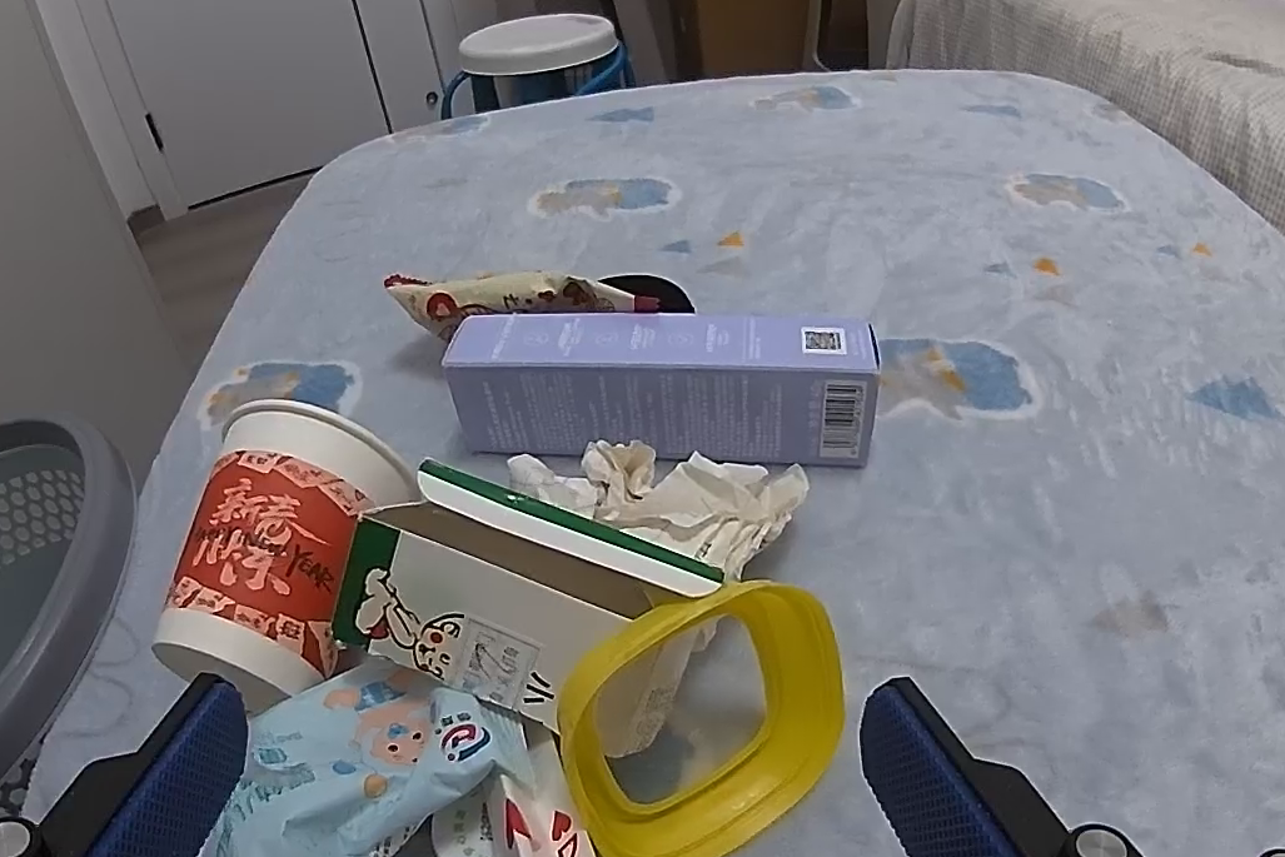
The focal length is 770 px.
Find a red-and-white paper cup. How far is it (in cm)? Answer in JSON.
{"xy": [252, 598], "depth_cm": 19.7}
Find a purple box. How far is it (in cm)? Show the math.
Location: (758, 389)
Edge pixels: (447, 380), (878, 392)
Apparent size = sqrt((878 - 447)^2 + (392 - 380)^2) = 431 px
True size: about 15.0 cm
Distance from the camera = focal length * true size / apparent size = 770 * 15.0 / 431 = 26.8 cm
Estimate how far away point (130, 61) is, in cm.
157.3
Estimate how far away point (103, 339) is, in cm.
89.3
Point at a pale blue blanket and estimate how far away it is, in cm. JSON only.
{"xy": [1176, 541], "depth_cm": 20.8}
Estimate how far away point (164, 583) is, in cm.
27.7
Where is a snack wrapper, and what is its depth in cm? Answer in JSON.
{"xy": [363, 756], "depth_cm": 18.1}
